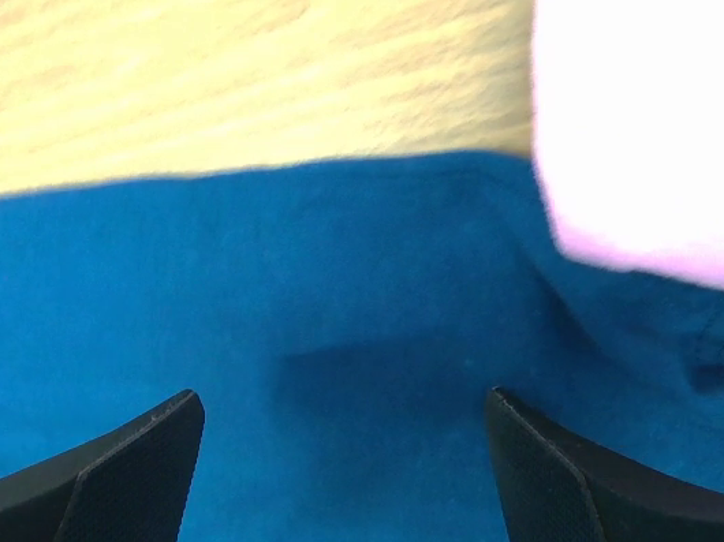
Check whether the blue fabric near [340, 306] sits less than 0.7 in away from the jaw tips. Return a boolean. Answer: false
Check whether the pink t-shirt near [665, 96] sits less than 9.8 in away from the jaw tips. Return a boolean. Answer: true
